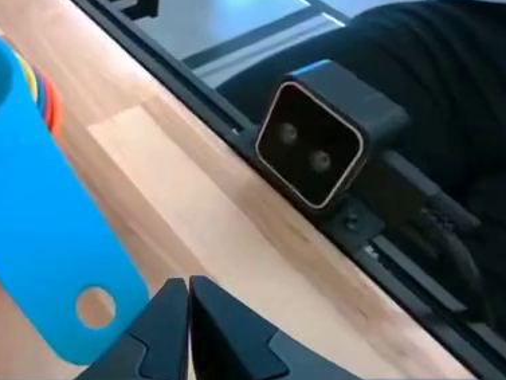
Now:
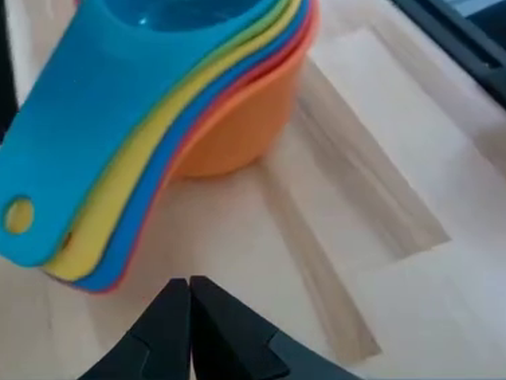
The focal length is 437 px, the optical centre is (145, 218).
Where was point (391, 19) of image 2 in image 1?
[159, 94]
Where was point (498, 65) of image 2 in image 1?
[242, 129]
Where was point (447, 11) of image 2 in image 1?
[200, 85]
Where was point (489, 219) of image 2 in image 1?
[250, 266]
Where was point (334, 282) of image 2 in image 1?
hidden
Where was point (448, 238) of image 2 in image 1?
hidden
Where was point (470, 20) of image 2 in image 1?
[217, 92]
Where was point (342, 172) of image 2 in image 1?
[127, 241]
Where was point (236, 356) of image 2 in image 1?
on the gripper
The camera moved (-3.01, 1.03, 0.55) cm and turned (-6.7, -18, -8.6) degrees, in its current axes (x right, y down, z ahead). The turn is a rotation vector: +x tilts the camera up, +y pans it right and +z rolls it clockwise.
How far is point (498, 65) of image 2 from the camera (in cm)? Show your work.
Same point in image 1: (242, 129)
Lens distortion: too large to triangulate
Estimated depth ≈ 19.3 cm
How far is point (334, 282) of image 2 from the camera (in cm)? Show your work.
Same point in image 1: hidden, so can't triangulate
Estimated depth ≈ 15.8 cm
